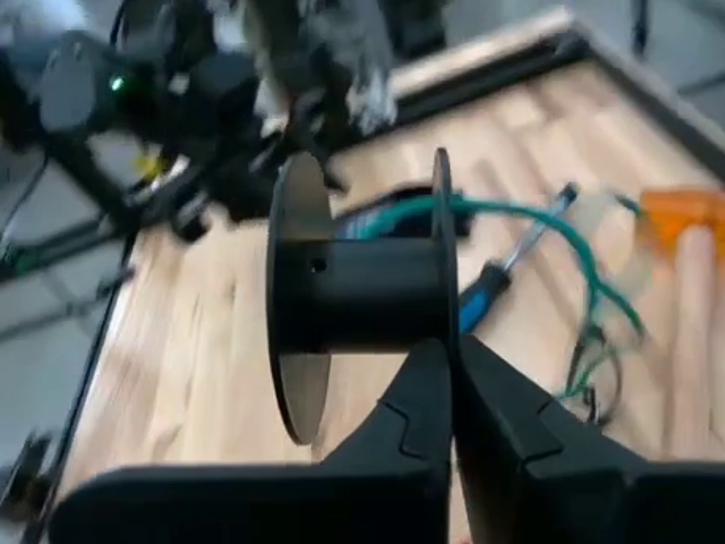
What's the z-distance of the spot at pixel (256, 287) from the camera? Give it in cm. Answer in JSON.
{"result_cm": 63.4}
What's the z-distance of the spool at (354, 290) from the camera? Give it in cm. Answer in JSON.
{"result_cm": 12.4}
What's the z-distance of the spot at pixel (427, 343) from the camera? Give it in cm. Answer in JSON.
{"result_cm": 9.6}
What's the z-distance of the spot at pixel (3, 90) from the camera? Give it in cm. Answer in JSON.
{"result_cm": 65.3}
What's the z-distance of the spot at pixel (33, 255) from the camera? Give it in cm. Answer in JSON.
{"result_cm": 86.9}
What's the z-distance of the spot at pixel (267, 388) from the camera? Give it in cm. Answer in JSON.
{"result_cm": 51.9}
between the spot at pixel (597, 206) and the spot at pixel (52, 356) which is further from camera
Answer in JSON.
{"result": "spot at pixel (52, 356)"}
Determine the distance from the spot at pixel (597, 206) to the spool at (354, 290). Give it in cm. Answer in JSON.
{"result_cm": 47.4}
